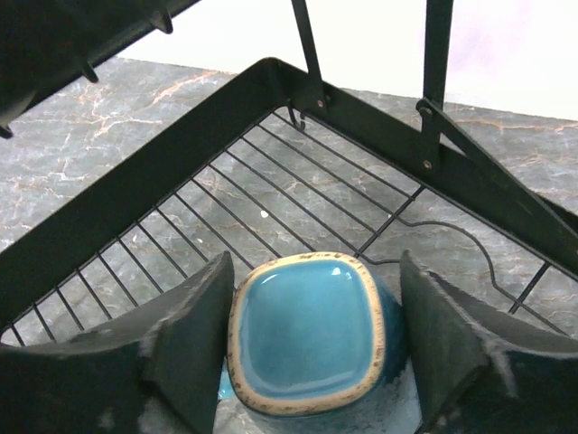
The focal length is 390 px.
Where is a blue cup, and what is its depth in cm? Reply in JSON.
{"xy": [318, 344], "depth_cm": 11.1}
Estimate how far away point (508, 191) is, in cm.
20.1
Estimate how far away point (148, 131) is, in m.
0.388
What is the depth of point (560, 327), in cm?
22.5
